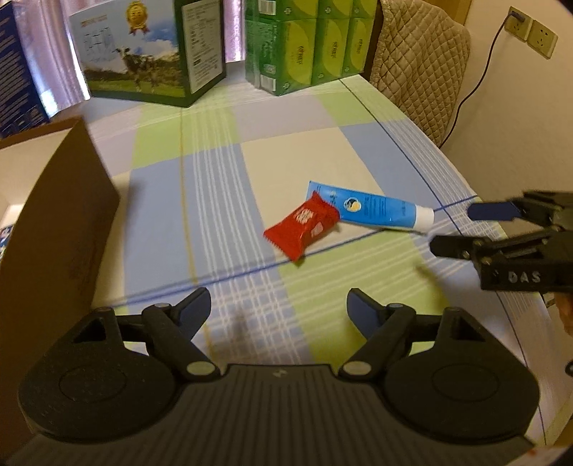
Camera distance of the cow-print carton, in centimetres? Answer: 29.9 cm.
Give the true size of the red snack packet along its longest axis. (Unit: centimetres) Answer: 6.4 cm.
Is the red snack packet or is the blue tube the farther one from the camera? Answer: The blue tube.
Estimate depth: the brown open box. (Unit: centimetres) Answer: 15.3 cm.
